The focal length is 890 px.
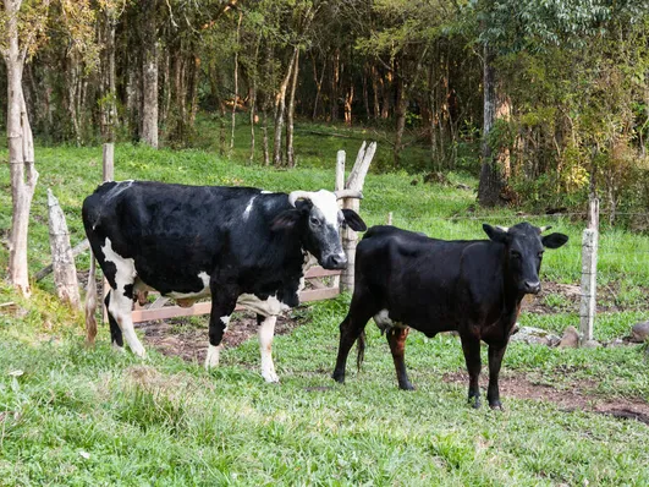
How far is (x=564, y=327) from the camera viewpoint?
40.5ft

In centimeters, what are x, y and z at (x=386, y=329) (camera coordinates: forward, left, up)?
(912, -64, -88)

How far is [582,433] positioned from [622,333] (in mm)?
4887

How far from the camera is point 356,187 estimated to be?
1322 cm

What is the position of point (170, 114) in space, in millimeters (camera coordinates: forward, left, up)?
(31628, 5451, 4564)

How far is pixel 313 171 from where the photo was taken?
31142 millimetres

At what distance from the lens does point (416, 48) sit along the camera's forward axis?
38612 millimetres

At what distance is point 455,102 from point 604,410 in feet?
127

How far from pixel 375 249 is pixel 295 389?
6.34 ft

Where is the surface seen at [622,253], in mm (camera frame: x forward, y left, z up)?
(16075, -5374, -187)

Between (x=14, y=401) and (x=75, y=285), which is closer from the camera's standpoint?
(x=14, y=401)

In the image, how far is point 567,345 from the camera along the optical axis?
1145cm

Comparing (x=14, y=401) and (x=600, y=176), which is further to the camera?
(x=600, y=176)

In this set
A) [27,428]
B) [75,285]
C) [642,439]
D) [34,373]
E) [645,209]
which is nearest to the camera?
[27,428]

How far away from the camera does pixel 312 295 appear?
12969 millimetres

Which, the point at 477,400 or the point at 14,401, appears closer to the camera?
the point at 14,401

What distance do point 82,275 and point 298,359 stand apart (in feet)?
16.0

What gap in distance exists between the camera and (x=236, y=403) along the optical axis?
20.2 ft

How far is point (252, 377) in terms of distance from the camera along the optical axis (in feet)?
25.9

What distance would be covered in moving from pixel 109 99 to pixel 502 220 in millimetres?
12651

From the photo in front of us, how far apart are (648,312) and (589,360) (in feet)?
9.78

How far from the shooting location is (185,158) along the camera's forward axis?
84.5ft

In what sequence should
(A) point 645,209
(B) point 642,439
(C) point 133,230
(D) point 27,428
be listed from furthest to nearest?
(A) point 645,209, (C) point 133,230, (B) point 642,439, (D) point 27,428
